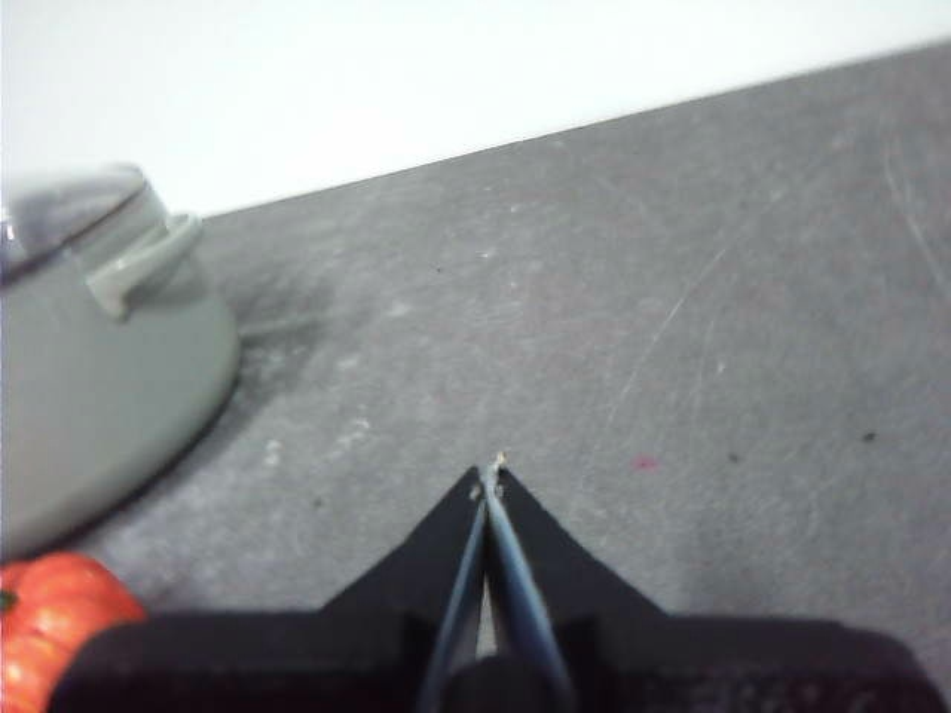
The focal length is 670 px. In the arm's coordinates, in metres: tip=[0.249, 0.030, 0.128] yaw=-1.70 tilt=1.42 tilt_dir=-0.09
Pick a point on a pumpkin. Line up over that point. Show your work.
Pumpkin: pixel (60, 617)
Going straight down, the gripper lands: below the picture
Gap right in the picture ≈ -0.177 m
Gap up in the picture ≈ 0.060 m
Picture right, in the arm's axes = (cos(yaw), sin(yaw)) = (cos(-1.70), sin(-1.70)) = (-0.129, -0.992)
Picture up, in the arm's axes = (-sin(yaw), cos(yaw)) = (0.992, -0.129)
Move = gap right × picture right + gap up × picture up = -0.177 × (-0.129, -0.992) + 0.060 × (0.992, -0.129) = (0.082, 0.168) m
Target = tip + move = (0.249, 0.030) + (0.082, 0.168) = (0.331, 0.198) m
Length of the move = √(0.082² + 0.168²) = 0.187 m
Lined up to begin with (within 0.02 m)? 0.187 ≥ 0.02, so no
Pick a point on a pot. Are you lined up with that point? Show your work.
Pot: pixel (104, 386)
Going straight down, the gripper lands: below the picture
Gap right in the picture ≈ -0.206 m
Gap up in the picture ≈ 0.179 m
Picture right, in the arm's axes = (cos(yaw), sin(yaw)) = (cos(-1.70), sin(-1.70)) = (-0.129, -0.992)
Picture up, in the arm's axes = (-sin(yaw), cos(yaw)) = (0.992, -0.129)
Move = gap right × picture right + gap up × picture up = -0.206 × (-0.129, -0.992) + 0.179 × (0.992, -0.129) = (0.204, 0.181) m
Target = tip + move = (0.249, 0.030) + (0.204, 0.181) = (0.453, 0.211) m
Length of the move = √(0.204² + 0.181²) = 0.273 m
Lined up (within 0.02 m)? 0.273 ≥ 0.02, so no
